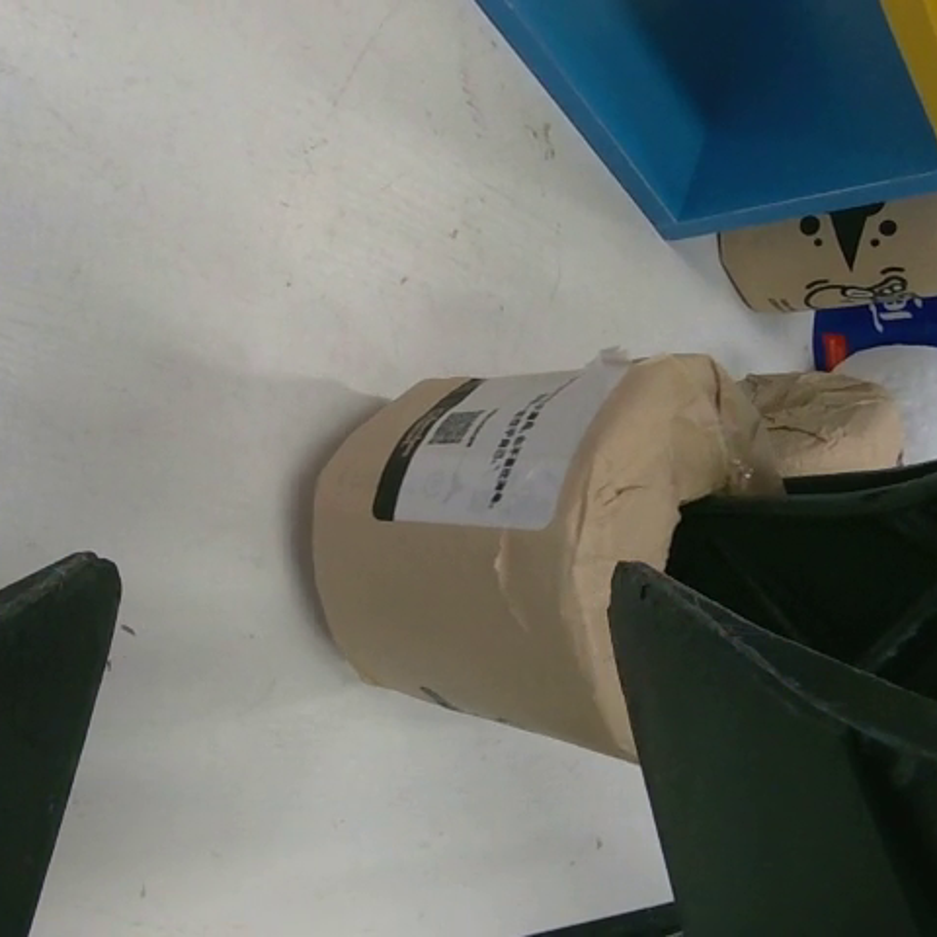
Would you be wrong to say the printed tan roll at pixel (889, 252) is in neither the centre nor the left of the picture?

no

Shifting the gripper to the camera's left: is that moving closer to the printed tan roll?

no

